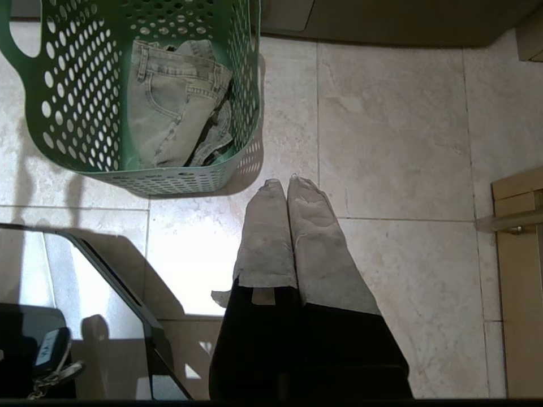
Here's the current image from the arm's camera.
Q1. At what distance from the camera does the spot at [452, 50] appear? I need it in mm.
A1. It's 840 mm away.

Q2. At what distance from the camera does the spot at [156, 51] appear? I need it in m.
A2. Maybe 0.625 m.

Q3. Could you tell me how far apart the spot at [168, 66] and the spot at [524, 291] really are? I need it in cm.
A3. About 78.9 cm, straight-line.

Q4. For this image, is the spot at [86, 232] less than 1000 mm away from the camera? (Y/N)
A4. Y.

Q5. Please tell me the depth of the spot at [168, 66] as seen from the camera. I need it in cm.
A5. Somewhere near 63.7 cm.

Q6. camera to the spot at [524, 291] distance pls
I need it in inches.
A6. It's roughly 27.8 in from the lens.

